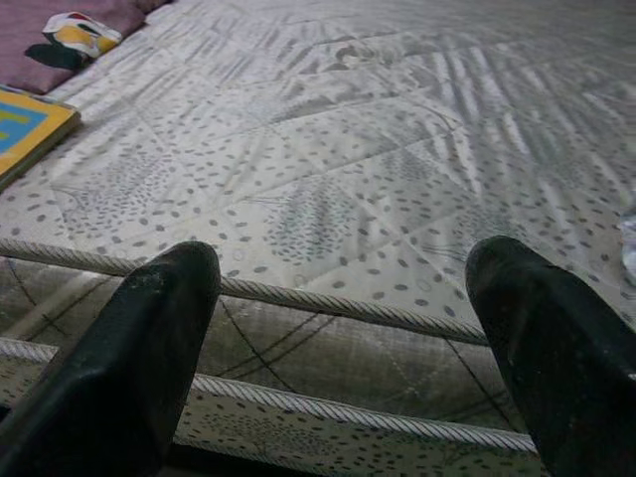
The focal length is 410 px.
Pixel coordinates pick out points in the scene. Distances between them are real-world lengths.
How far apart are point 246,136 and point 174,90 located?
0.133 meters

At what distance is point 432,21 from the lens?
0.768 m

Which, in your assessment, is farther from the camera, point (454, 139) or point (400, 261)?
point (454, 139)

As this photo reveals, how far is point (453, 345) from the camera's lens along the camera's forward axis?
253 mm

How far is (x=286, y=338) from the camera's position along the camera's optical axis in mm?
257

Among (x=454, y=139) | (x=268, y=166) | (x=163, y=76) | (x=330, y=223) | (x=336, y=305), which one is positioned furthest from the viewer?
(x=163, y=76)

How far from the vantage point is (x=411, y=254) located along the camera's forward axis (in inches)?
11.75

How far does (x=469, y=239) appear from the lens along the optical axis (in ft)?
1.035

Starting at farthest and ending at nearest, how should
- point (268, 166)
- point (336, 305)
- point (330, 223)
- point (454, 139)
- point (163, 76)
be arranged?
point (163, 76), point (454, 139), point (268, 166), point (330, 223), point (336, 305)

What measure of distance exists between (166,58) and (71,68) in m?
0.116

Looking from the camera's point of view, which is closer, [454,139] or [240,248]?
[240,248]

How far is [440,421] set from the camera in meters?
0.265

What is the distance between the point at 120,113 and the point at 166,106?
0.046 meters

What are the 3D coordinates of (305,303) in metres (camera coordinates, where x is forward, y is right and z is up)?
(0.261, -0.010, -0.042)

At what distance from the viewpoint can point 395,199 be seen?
1.130 feet

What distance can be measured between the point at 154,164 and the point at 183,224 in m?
0.088

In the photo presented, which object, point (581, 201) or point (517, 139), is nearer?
point (581, 201)

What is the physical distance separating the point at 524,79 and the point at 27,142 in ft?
2.045

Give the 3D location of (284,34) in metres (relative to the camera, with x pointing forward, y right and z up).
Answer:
(0.638, -0.059, 0.326)

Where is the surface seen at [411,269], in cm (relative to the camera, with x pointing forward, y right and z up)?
(28.8, 6.5, -2.2)

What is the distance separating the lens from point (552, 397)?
69mm

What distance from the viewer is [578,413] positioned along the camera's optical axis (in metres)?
0.063

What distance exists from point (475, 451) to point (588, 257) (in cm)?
17.0
